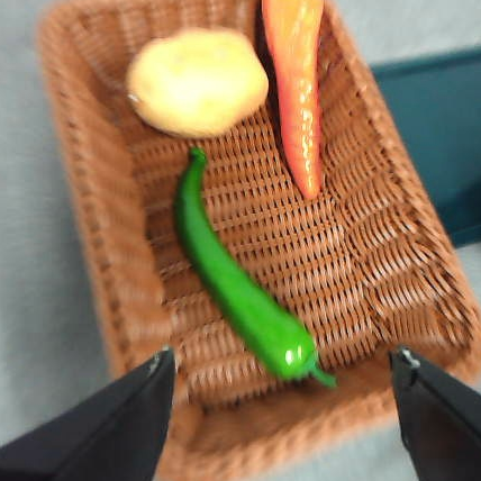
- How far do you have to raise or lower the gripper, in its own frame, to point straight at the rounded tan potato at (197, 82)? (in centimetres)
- 6.5 cm up
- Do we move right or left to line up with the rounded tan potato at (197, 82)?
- left
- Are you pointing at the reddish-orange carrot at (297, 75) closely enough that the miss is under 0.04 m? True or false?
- false
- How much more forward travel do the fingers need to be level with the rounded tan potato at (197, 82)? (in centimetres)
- ~20.5 cm
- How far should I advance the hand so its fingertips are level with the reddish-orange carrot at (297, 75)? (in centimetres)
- ~23.8 cm
